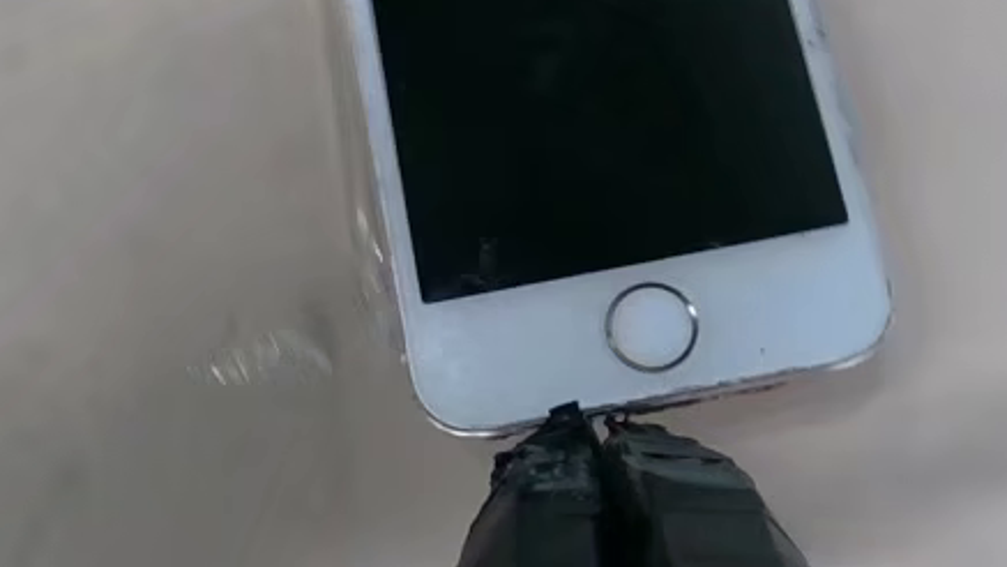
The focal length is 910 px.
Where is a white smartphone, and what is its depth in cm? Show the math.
Pixel: (625, 206)
Edges: (370, 140), (828, 56)
Span in pixels = sqrt((828 - 370)^2 + (140 - 56)^2) = 466 px
Physical span: about 5.9 cm
Distance = focal length * physical span / span in pixels = 910 * 5.9 / 466 = 11.5 cm
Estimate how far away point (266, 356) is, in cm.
11.7
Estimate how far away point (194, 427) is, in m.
0.116
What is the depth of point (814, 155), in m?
0.112
